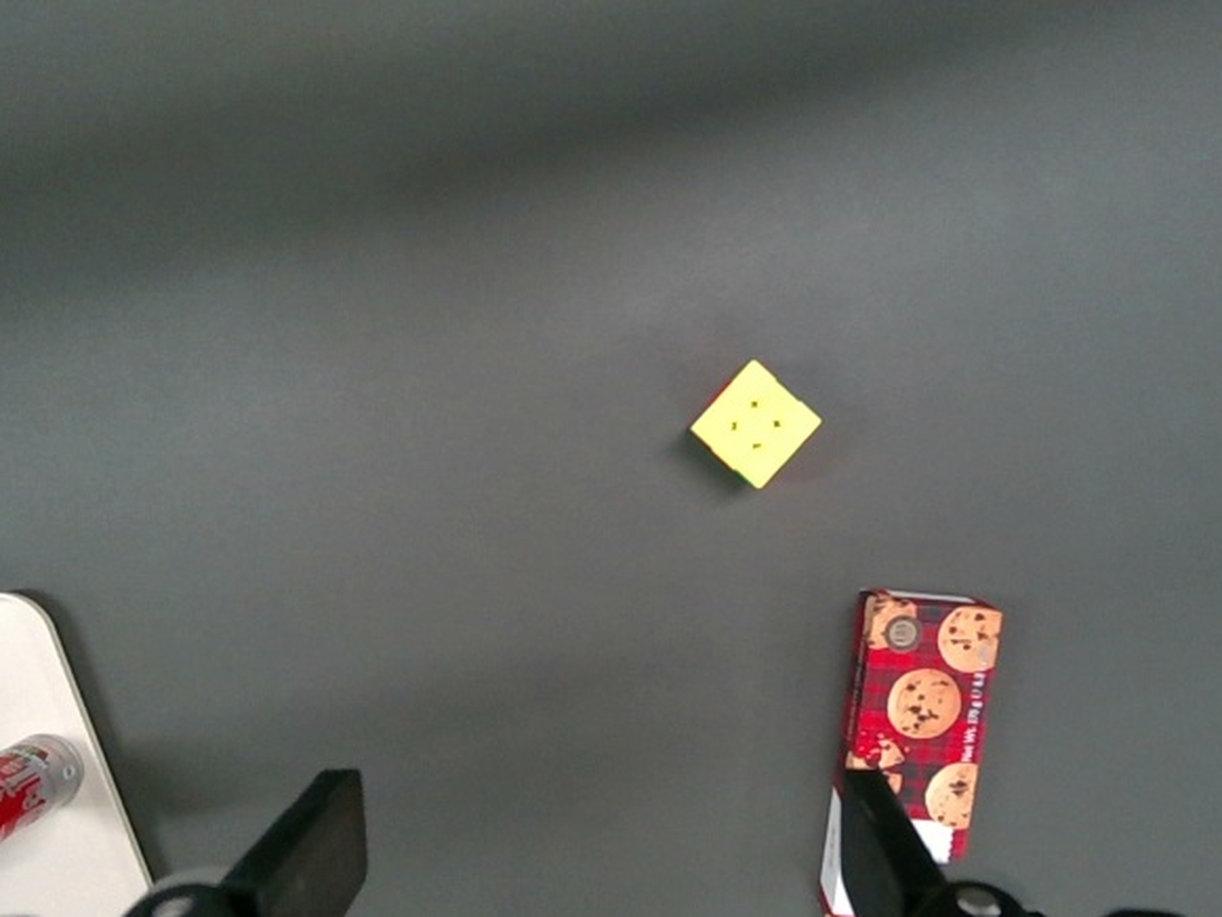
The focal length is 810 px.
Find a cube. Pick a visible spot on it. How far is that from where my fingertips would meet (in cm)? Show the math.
Where the fingertips would meet: pixel (594, 784), depth ≈ 15.5 cm
Cube: pixel (754, 425), depth ≈ 48.3 cm
Forward = object depth - fingertip depth = 48.3 - 15.5 = 32.8 cm
Right of the fingertips ≈ 7.4 cm
Down from the fingertips ≈ -10.1 cm
Distance = sqrt(forward^2 + right^2 + down^2) = sqrt(32.8^2 + 7.4^2 + (-10.1)^2) = 35.1 cm
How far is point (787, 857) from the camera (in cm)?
57.8
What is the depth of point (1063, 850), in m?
0.58
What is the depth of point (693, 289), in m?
0.53
